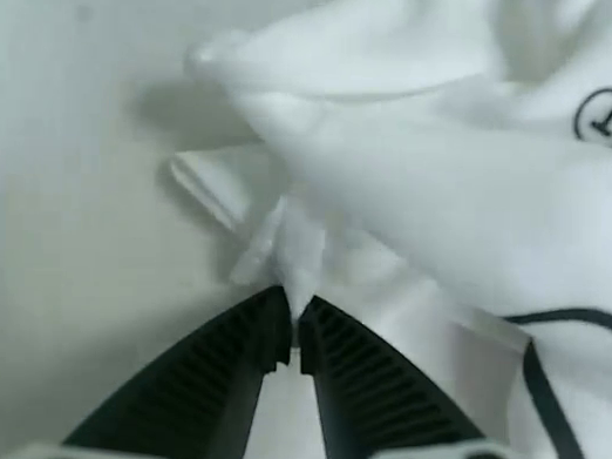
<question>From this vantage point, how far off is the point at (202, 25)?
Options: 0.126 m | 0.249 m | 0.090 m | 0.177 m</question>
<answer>0.126 m</answer>
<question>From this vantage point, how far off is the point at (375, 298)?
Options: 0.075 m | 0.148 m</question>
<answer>0.148 m</answer>
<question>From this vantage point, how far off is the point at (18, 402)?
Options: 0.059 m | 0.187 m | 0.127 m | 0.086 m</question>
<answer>0.127 m</answer>
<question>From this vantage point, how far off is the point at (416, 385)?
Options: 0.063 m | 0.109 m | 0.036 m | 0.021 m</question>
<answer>0.109 m</answer>
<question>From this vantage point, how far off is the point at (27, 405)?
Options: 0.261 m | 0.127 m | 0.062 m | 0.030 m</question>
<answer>0.127 m</answer>
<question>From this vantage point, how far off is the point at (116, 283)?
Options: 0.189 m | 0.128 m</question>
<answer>0.128 m</answer>
